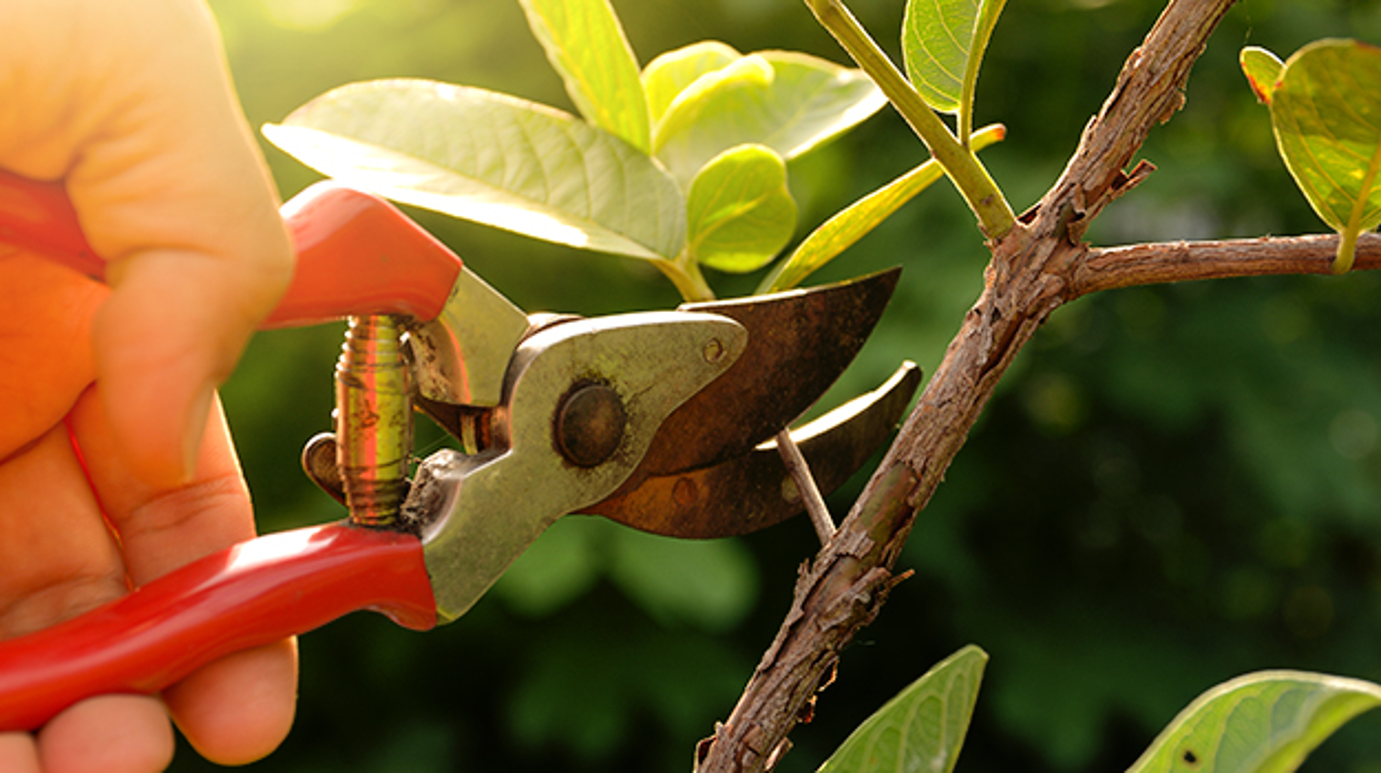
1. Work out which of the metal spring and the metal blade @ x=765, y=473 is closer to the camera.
The metal spring
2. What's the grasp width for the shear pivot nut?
About 1.3 cm
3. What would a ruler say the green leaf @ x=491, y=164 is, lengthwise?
About 6.9 cm
